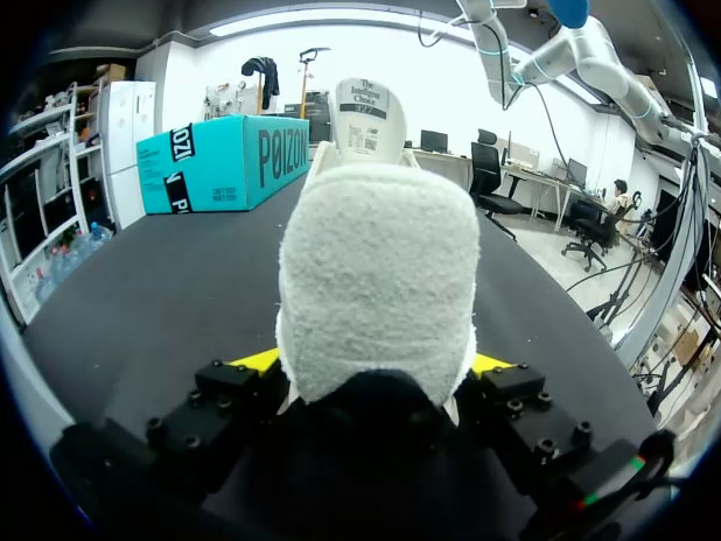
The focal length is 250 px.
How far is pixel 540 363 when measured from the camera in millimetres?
136

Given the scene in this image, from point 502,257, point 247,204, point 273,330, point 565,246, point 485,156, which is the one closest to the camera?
point 273,330

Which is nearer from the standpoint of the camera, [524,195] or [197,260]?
[197,260]

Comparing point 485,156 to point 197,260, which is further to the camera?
point 485,156

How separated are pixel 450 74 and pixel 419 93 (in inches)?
22.27

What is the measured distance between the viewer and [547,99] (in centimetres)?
225.0

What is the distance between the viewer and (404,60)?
2.170 metres

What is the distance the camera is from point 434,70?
2.233 meters

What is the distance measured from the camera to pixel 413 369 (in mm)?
60

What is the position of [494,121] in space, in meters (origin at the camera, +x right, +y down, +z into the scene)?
(1.831, -2.049, 2.565)

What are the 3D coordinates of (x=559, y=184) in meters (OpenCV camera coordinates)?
(2.765, -1.184, 2.433)

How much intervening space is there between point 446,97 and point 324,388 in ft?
11.262

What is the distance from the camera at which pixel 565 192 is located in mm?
2681

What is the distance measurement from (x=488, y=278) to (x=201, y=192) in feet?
1.448

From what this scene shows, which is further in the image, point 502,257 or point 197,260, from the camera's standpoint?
point 502,257

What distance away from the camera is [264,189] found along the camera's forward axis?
0.403 metres

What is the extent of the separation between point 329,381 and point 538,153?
428.9 centimetres

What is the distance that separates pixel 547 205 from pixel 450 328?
4.500 m

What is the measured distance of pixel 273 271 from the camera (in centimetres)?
22.3

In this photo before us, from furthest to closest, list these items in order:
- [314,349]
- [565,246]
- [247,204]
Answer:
[565,246], [247,204], [314,349]

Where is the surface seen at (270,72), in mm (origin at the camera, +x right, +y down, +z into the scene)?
(-953, -2022, 1789)

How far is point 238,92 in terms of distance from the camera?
7.424 feet

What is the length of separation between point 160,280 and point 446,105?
3.375m
